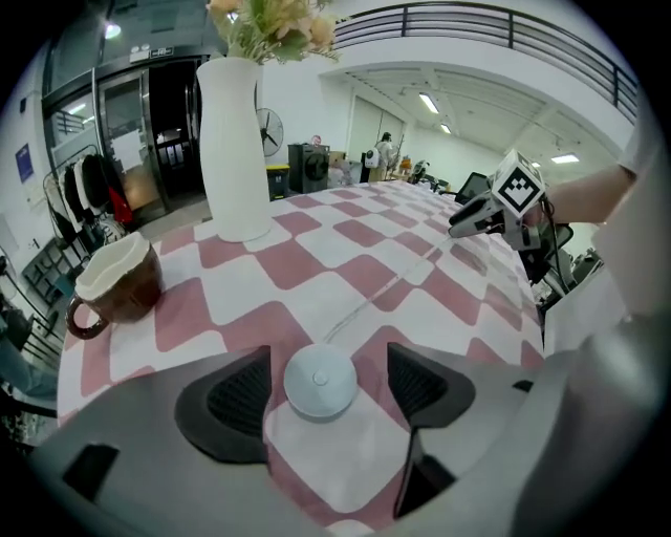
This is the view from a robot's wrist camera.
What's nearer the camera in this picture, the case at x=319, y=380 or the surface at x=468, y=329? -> The closer one is the case at x=319, y=380.
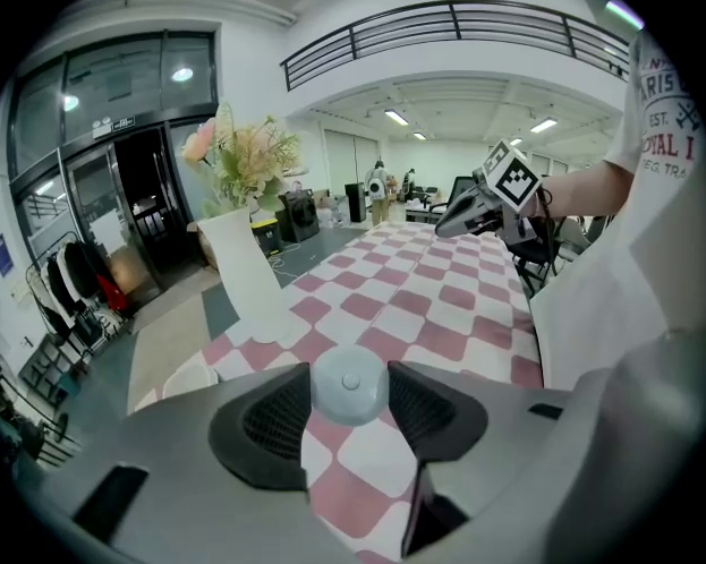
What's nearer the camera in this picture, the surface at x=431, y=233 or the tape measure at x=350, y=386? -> The closer one is the tape measure at x=350, y=386.
